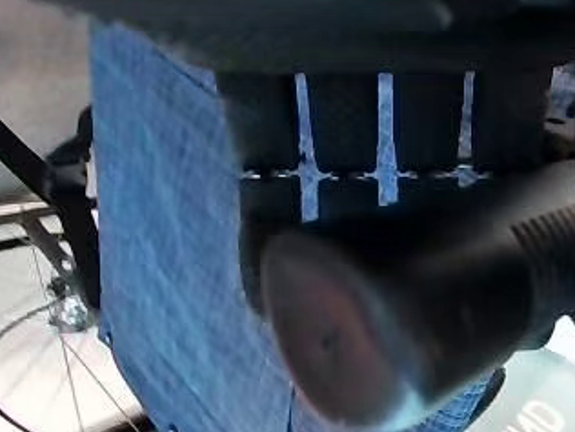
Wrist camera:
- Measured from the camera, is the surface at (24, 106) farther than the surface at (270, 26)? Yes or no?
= Yes.
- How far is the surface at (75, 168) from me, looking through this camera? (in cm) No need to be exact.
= 70
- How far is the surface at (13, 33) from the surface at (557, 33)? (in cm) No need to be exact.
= 79
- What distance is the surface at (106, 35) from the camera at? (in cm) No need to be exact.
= 50
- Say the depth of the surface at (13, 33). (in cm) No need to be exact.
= 75
